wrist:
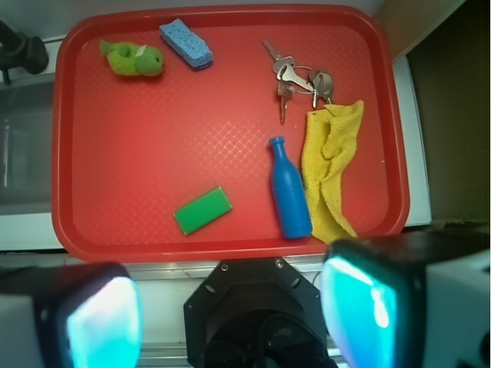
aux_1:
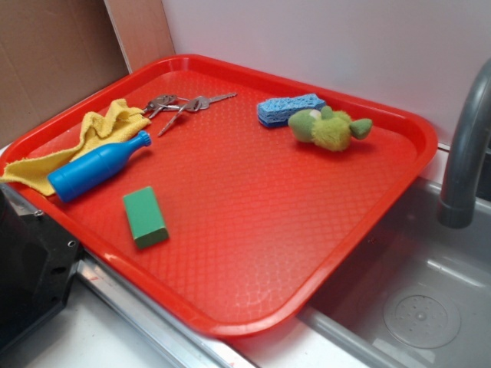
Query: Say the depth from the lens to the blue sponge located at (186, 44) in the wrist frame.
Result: 299 millimeters.
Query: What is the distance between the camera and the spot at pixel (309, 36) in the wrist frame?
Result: 319 millimeters.
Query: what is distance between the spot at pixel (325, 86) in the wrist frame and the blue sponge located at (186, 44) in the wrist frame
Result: 177 millimeters.
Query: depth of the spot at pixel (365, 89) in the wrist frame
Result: 315 millimeters.
